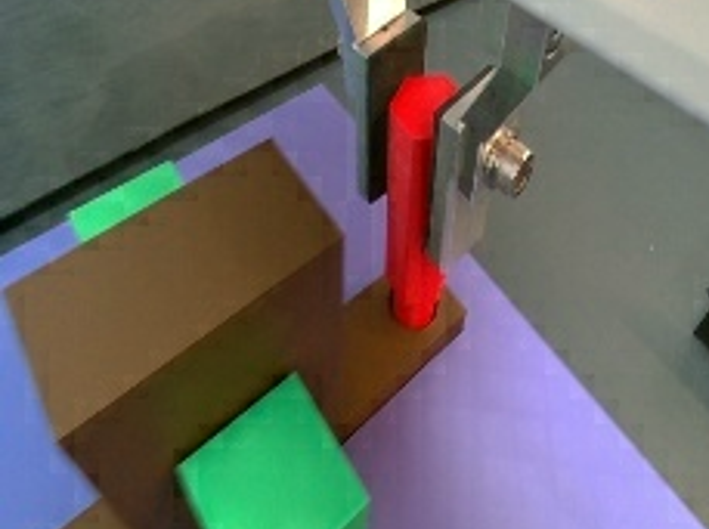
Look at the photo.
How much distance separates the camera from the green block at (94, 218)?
13.2 centimeters
